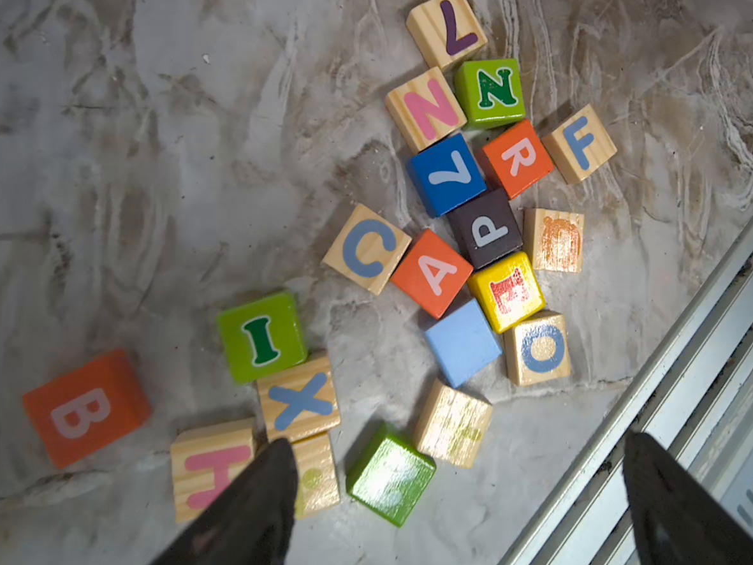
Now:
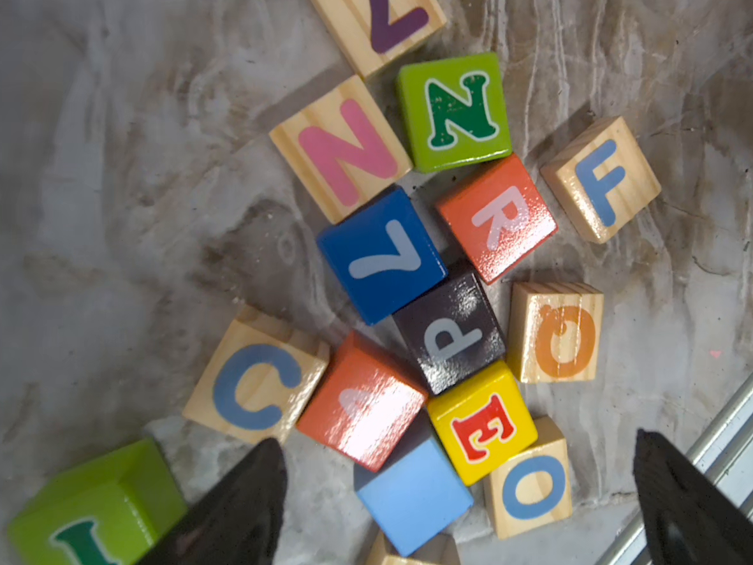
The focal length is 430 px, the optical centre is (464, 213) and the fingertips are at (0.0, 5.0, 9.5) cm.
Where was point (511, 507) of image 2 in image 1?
[527, 360]
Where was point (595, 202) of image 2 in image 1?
[576, 153]
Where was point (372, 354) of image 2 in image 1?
[438, 237]
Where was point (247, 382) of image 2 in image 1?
[363, 244]
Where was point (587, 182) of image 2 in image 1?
[570, 140]
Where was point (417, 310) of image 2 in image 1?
[468, 209]
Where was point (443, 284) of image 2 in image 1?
[484, 194]
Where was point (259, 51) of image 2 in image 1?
[377, 54]
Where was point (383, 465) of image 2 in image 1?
[444, 314]
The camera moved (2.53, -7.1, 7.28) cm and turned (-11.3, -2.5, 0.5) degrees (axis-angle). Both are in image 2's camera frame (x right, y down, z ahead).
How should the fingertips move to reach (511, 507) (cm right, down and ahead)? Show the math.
In image 1: (527, 360)
Lens distortion: small
Corrected for the turn = (527, 360) rotated by (11.3, 2.5, -0.5) degrees = (544, 270)
Parallax in y = 270 - 507 = -237 px
Pixels from centre = 270 - 213 = 57 px
Depth = (focal length * move down - pixels from centre * move ahead) / parallax = (430 * (-7.1) - 57 * 7.28) / (-237) = (-3053 - 414.96) / (-237) = -3467.96 / (-237) = 14.6 cm
Right of the camera: about 1.6 cm
Down from the camera: about 9.3 cm
Offset = (right, down, depth) - fingertips = (1.6, 9.3, 14.6) - (0.0, 5.0, 9.5) = (1.6, 4.3, 5.1) cm
Between the fingers? no
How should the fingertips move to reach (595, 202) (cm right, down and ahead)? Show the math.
In image 1: (576, 153)
Lens distortion: small
Corrected for the turn = (576, 153) rotated by (11.3, 2.5, -0.5) degrees = (602, 60)
Parallax in y = 60 - 202 = -142 px
Pixels from centre = 60 - 213 = -153 px
Depth = (focal length * move down - pixels from centre * move ahead) / parallax = (430 * (-7.1) - (-153) * 7.28) / (-142) = (-3053 - (-1113.84)) / (-142) = -1939.16 / (-142) = 13.7 cm
Right of the camera = (x - centre x) * depth / focal length = (595 - 464) * 13.7 / 430 = 4.2 cm
Down from the camera = (y - centre y) * depth / focal length = (202 - 213) * 13.7 / 430 = -0.4 cm
Offset = (right, down, depth) - fingertips = (4.2, -0.4, 13.7) - (0.0, 5.0, 9.5) = (4.2, -5.4, 4.2) cm
Between the fingers? no
